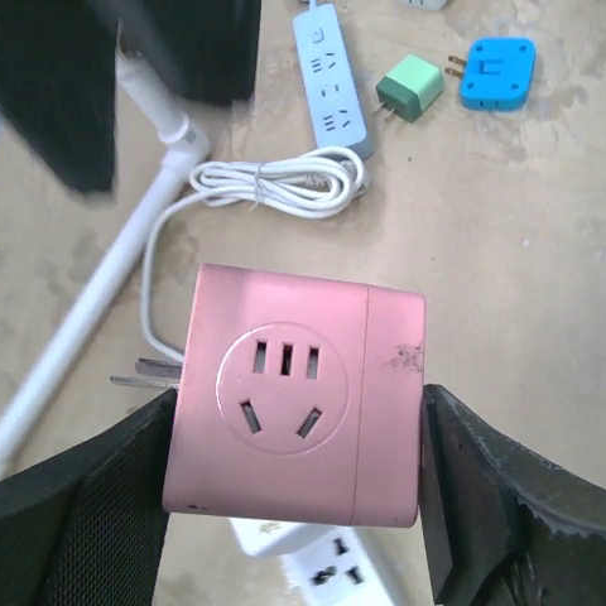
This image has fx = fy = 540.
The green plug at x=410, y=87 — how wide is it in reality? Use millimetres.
Roughly 51 millimetres.

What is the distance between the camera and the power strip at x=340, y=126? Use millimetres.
Roughly 465 millimetres.

